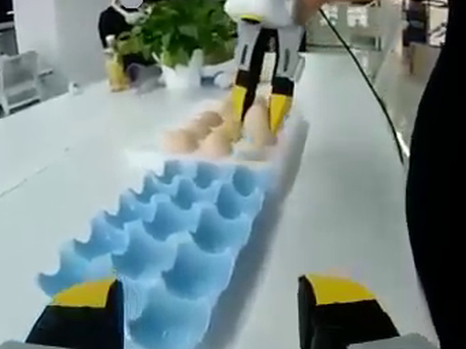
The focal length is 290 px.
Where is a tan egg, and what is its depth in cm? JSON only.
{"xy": [179, 141], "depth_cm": 40.7}
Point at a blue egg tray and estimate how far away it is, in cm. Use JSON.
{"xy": [173, 239], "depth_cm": 23.1}
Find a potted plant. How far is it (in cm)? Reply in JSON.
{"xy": [185, 32], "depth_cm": 80.8}
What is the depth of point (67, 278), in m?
0.21
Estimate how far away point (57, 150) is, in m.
0.54
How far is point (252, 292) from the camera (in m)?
0.21
